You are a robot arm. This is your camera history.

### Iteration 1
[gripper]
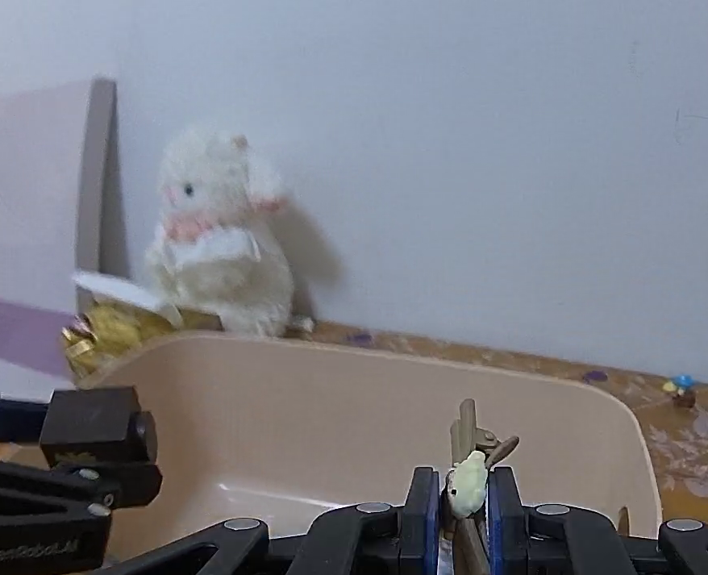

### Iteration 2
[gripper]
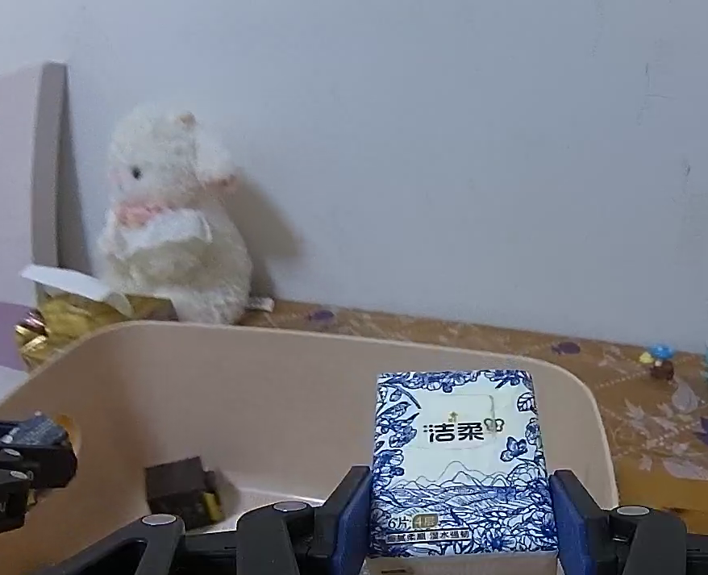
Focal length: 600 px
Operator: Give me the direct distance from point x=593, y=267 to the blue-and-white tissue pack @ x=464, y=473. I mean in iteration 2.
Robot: That's roughly 46 cm.
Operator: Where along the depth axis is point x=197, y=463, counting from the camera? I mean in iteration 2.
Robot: 36 cm, roughly.
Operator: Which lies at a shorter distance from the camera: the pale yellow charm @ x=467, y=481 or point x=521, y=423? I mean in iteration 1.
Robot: The pale yellow charm @ x=467, y=481 is closer to the camera.
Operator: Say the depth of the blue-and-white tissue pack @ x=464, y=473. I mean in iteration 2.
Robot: It's roughly 13 cm from the lens.
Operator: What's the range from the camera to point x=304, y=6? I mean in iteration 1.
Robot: Its depth is about 59 cm.
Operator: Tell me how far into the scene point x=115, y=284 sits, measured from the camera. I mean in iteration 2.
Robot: Roughly 57 cm from the viewpoint.
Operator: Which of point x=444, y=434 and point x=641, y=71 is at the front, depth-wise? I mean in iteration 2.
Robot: Point x=444, y=434, by the look of it.
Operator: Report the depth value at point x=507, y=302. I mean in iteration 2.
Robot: About 58 cm.
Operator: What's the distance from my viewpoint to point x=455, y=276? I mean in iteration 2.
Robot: Estimated at 59 cm.
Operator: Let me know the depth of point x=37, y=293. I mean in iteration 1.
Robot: It's 74 cm away.
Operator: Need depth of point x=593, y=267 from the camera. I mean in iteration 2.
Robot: I'd say 54 cm.
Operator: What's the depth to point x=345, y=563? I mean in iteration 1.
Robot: Around 8 cm.
